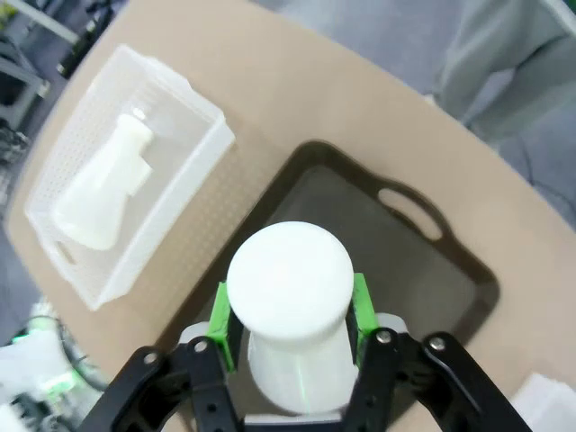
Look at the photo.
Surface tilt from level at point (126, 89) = 86°
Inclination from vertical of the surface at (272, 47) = 90°
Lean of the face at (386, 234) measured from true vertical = 89°
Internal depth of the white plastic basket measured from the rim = 3.0 inches
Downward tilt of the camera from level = 78°
